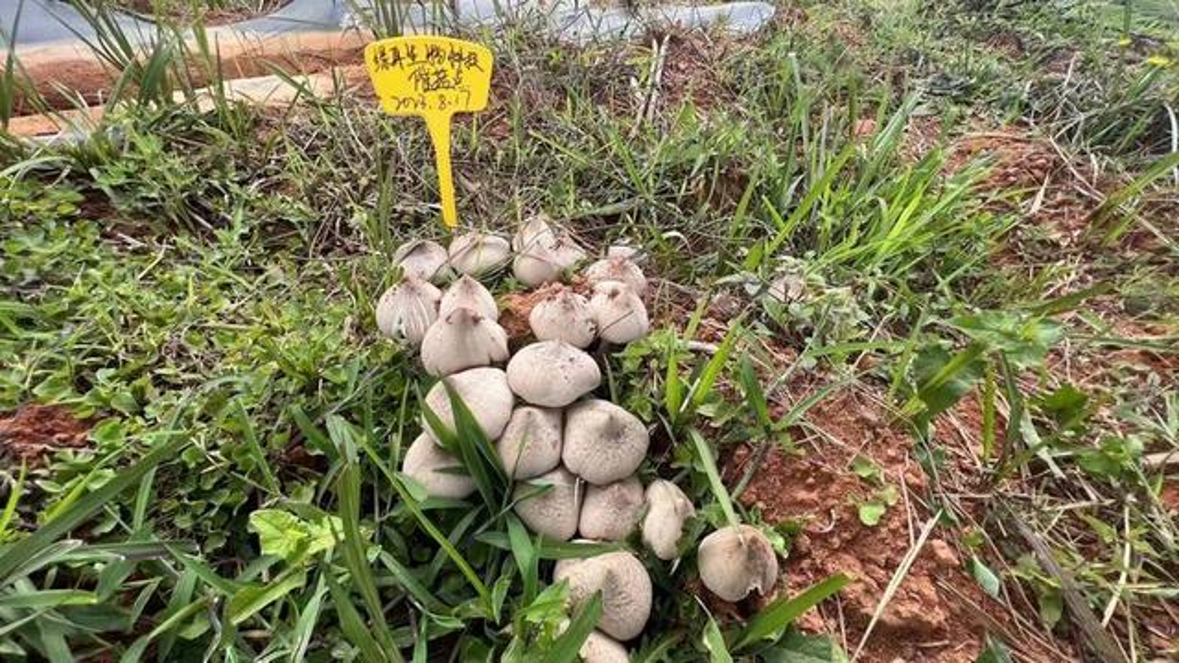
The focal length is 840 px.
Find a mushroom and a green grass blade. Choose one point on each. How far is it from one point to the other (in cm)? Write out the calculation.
Mushroom: at (614, 590), depth ≈ 44.0 cm
Green grass blade: at (787, 612), depth ≈ 42.6 cm
Offset across the image ≈ 8.7 cm
Depth offset = 44.0 − 42.6 = 1.4 cm
Distance = √(offset across the image² + depth offset²) = √(8.7² + 1.4²) = 8.8 cm
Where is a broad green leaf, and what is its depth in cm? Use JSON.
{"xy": [262, 595], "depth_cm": 43.1}
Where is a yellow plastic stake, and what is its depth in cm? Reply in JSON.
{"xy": [431, 91], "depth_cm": 65.0}
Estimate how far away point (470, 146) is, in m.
0.803
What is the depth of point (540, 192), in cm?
75.4
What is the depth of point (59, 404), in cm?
51.8
